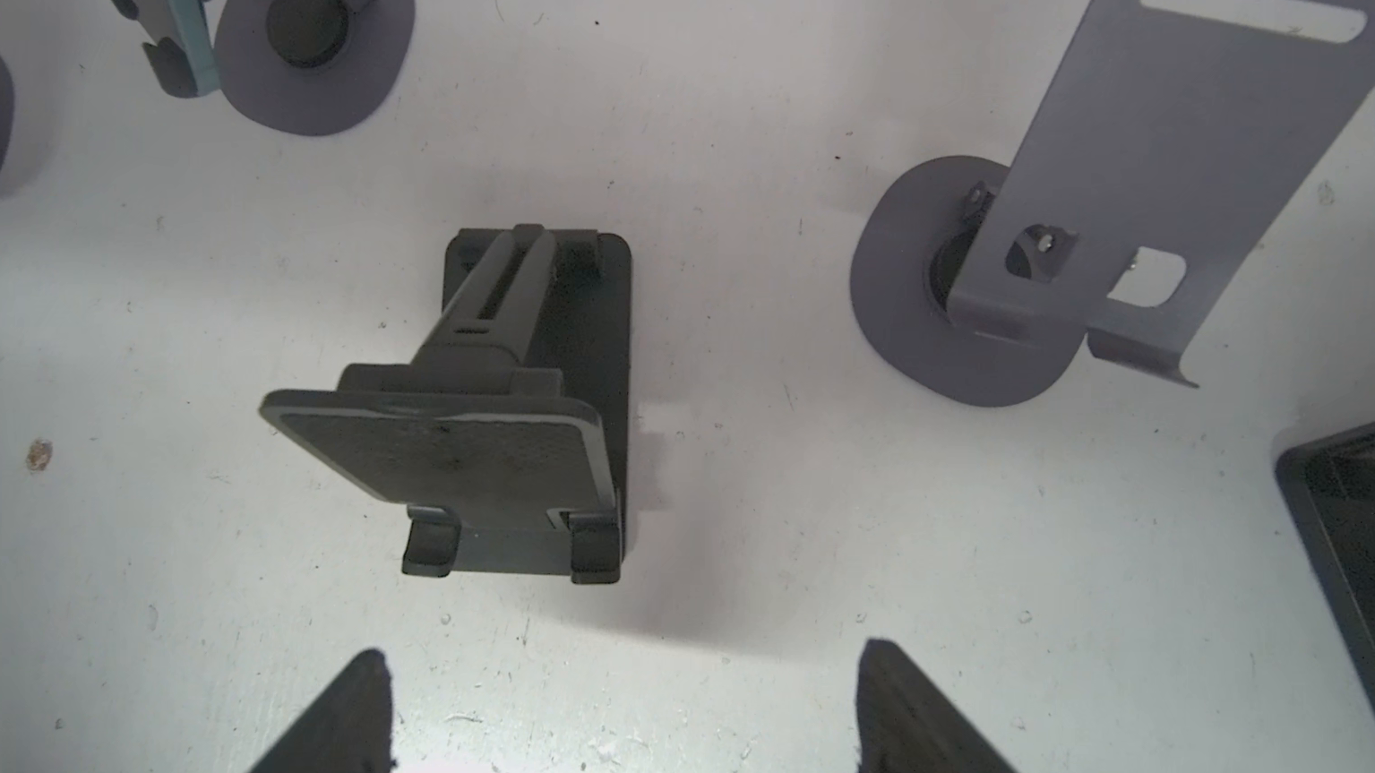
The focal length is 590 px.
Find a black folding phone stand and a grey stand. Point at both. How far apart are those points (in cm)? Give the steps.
Black folding phone stand: at (484, 433), depth ≈ 12.5 cm
Grey stand: at (316, 22), depth ≈ 23.8 cm
Difference in the image plane ≈ 16.6 cm
Depth difference = 23.8 - 12.5 = 11.3 cm
Straight-line distance = √(difference in the image plane² + depth difference²) = √(16.6² + 11.3²) = 20.1 cm
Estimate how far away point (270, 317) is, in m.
0.231
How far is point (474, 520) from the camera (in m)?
0.185
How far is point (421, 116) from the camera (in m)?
0.239
